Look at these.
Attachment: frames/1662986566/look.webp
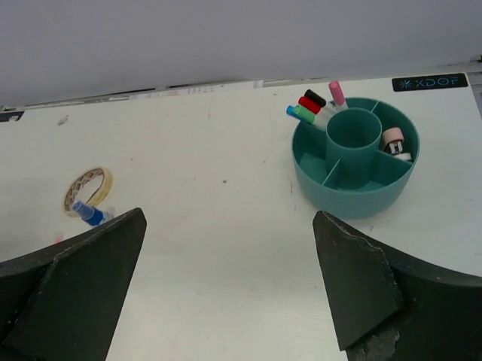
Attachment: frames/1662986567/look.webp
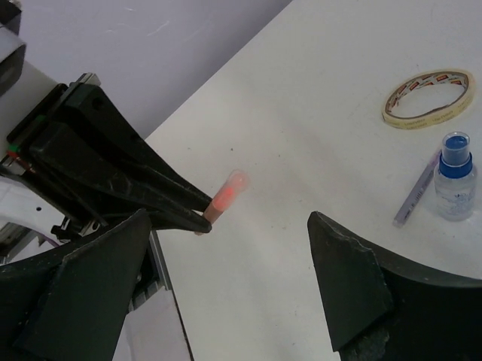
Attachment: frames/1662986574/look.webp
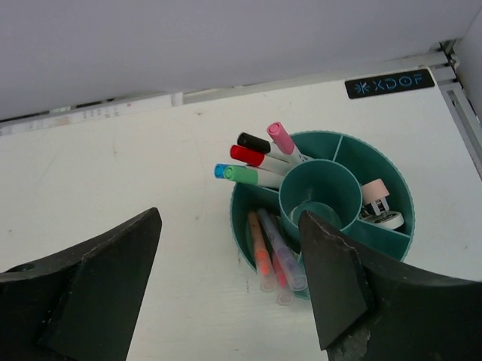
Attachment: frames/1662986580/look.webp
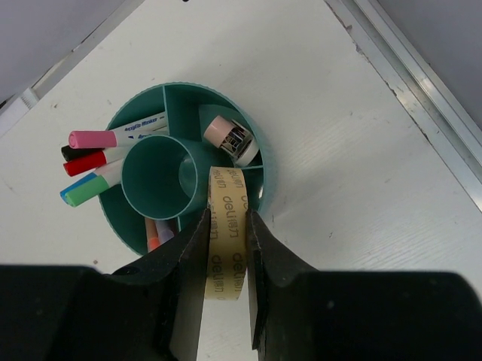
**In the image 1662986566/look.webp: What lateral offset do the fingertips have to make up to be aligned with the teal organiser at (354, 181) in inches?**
6.0 inches to the right

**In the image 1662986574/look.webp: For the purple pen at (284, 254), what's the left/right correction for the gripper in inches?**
1.5 inches to the right

